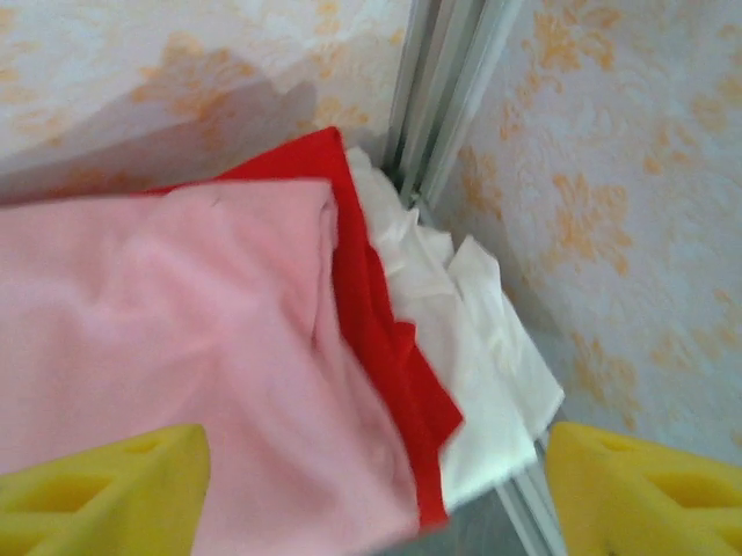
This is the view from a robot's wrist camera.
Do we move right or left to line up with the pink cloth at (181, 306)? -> left
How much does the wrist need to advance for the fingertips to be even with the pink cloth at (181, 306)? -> 3.5 in
